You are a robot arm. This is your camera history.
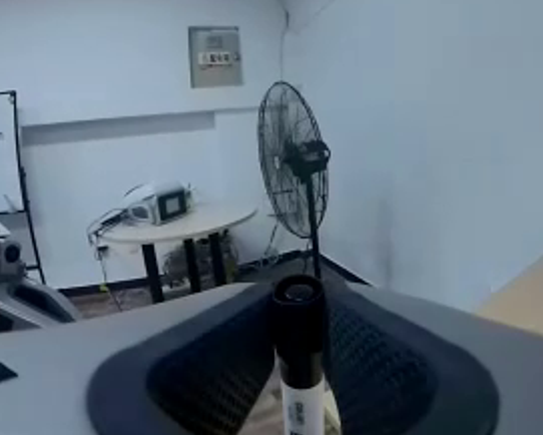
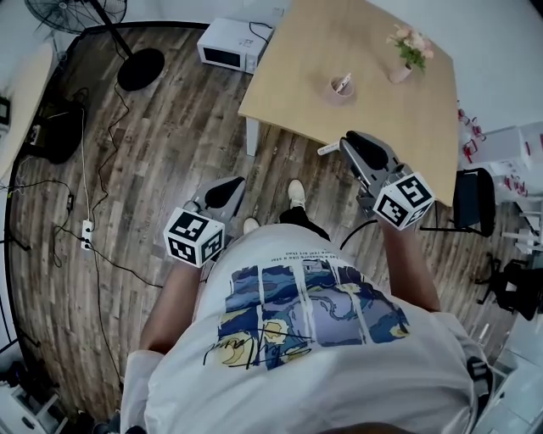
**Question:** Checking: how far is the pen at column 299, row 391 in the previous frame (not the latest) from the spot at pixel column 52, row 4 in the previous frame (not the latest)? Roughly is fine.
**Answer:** About 10 feet

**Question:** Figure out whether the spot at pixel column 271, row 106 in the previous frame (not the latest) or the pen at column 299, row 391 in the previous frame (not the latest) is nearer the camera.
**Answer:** The pen at column 299, row 391 in the previous frame (not the latest)

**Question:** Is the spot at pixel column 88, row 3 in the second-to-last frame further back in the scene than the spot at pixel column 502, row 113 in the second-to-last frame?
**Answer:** Yes

